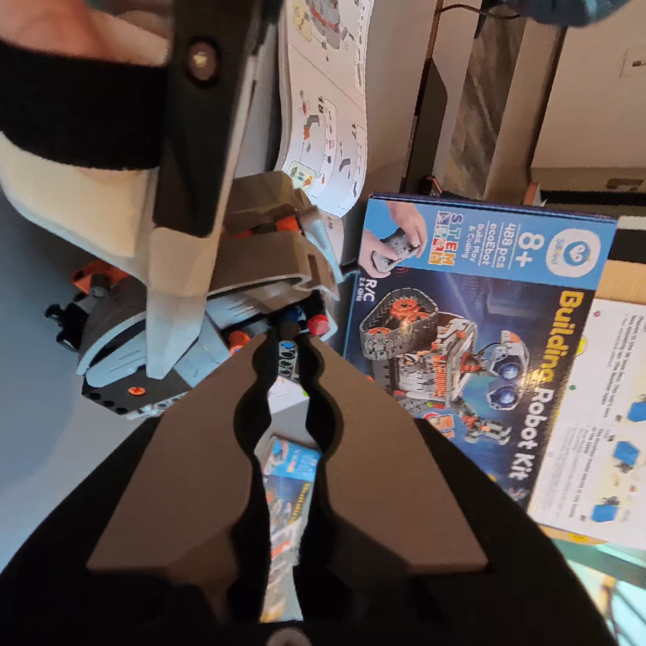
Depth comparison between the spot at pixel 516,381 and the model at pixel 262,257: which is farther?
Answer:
the spot at pixel 516,381
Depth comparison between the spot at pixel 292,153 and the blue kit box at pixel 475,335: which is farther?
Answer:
the blue kit box at pixel 475,335
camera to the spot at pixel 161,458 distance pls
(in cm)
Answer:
about 7.9 cm
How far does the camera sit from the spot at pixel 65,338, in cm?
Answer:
about 16.6 cm
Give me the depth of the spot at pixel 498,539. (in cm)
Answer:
about 6.6 cm
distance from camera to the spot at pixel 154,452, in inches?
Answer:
about 3.2 in
